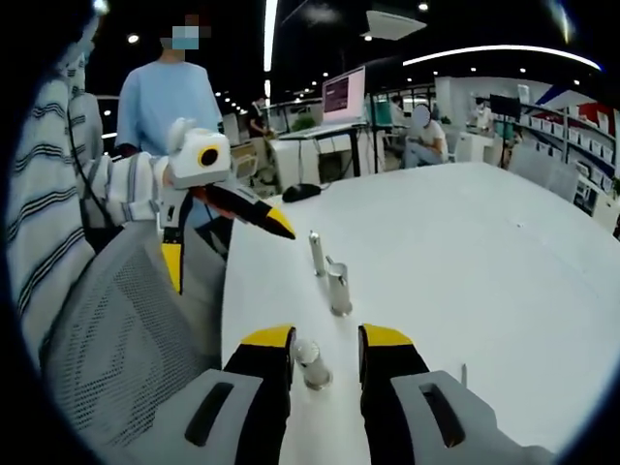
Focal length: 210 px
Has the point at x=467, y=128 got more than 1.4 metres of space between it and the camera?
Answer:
yes
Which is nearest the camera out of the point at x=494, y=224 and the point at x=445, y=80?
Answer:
Pretty sure it's the point at x=494, y=224.
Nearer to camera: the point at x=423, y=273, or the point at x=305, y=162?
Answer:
The nearer one is the point at x=423, y=273.
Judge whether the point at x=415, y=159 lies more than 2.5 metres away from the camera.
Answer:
no
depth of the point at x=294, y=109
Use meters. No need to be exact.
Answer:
I'd estimate 4.5 metres.
